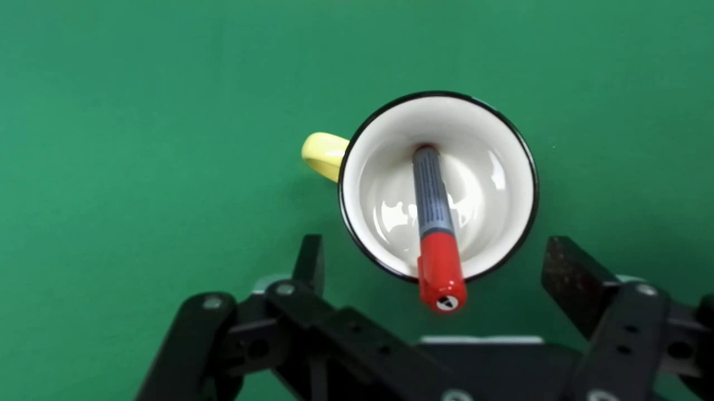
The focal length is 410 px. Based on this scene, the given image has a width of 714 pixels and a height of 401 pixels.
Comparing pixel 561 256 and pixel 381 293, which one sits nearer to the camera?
pixel 561 256

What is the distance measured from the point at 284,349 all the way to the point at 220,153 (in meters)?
0.213

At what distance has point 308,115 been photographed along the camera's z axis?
296 mm

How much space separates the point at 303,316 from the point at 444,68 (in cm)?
23.7

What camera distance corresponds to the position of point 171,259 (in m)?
0.290

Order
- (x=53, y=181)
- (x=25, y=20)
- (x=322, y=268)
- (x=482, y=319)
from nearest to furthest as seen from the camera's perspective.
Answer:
(x=322, y=268) → (x=482, y=319) → (x=53, y=181) → (x=25, y=20)

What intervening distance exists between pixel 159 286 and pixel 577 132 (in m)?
0.306

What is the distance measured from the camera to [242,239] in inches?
11.30

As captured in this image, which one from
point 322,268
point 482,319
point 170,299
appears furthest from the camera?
point 170,299

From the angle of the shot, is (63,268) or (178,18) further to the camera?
(178,18)

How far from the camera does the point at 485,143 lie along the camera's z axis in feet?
0.707

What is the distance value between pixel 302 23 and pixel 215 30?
6.8cm

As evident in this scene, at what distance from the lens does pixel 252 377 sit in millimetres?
273

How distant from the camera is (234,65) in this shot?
0.308 metres

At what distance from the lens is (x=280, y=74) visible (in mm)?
303

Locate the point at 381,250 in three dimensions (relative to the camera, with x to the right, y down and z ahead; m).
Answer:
(0.011, 0.023, 0.198)

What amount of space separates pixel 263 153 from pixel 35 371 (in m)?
0.221

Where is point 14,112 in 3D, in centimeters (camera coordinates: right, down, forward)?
(-27.0, -7.1, 32.2)

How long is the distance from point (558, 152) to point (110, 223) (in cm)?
31.9

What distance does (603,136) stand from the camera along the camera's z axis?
27.2cm

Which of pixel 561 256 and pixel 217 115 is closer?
pixel 561 256

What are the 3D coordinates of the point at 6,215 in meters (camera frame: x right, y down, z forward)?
(-0.265, 0.010, 0.309)

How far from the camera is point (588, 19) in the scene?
0.286 metres
